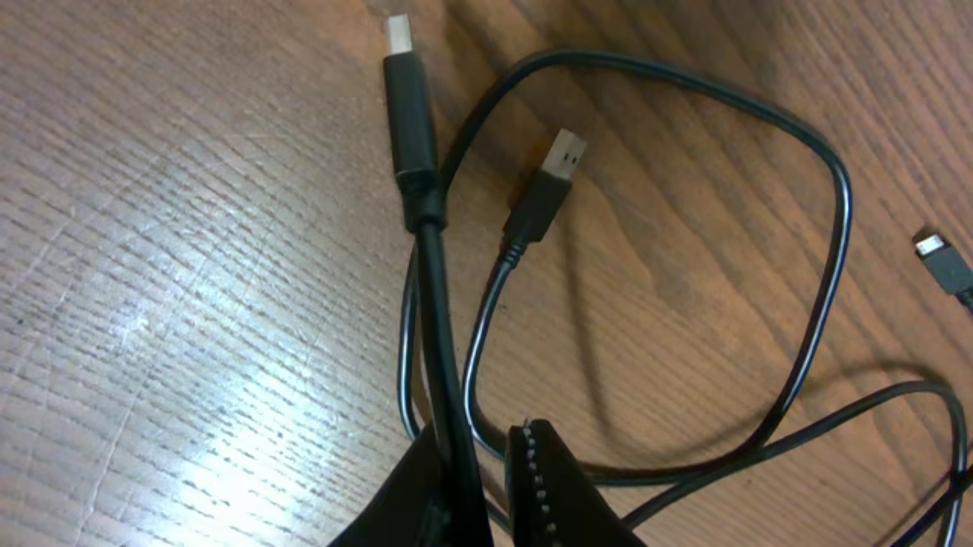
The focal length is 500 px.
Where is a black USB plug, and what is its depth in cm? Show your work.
Location: (538, 202)
Edge pixels: (513, 245), (578, 137)
Size in pixels = sqrt((578 - 513)^2 + (245 - 137)^2) = 126 px
True size: about 3.8 cm
Depth = focal length * true size / size in pixels = 500 * 3.8 / 126 = 15.1 cm
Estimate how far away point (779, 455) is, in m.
0.199
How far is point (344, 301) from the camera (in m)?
0.148
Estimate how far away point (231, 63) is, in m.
0.126
